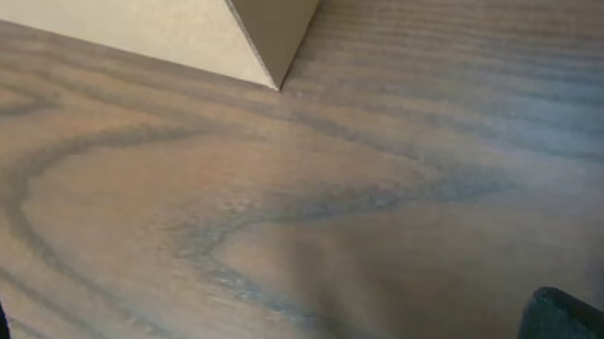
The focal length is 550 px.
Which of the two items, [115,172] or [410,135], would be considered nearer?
[410,135]

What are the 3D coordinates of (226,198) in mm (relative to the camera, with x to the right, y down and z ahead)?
(-29, 11, 207)

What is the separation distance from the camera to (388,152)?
0.199m

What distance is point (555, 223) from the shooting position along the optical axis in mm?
177

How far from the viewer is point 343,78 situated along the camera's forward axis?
0.215m

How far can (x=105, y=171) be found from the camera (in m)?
0.224

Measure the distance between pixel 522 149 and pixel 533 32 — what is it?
4.7 cm

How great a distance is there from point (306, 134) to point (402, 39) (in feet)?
0.176

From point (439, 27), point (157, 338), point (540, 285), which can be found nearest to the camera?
point (540, 285)

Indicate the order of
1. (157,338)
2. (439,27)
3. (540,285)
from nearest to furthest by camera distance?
(540,285) → (157,338) → (439,27)

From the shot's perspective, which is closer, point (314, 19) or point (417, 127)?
point (417, 127)

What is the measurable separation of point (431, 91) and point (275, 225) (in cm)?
7.5

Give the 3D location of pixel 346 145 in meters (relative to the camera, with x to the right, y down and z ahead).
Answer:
(0.016, -0.009, 0.204)

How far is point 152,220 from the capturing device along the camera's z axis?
0.210 meters

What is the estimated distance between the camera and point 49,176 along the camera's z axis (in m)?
0.230

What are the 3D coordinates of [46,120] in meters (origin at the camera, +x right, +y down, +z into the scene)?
(-0.118, -0.022, 0.243)

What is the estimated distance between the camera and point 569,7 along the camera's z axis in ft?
0.671

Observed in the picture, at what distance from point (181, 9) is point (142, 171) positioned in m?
0.070

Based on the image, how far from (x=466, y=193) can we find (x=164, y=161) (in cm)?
11.5

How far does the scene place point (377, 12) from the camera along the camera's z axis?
223 millimetres

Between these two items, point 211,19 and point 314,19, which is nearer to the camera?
point 211,19

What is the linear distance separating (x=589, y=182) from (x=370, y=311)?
80mm

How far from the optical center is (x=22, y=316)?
0.207 meters
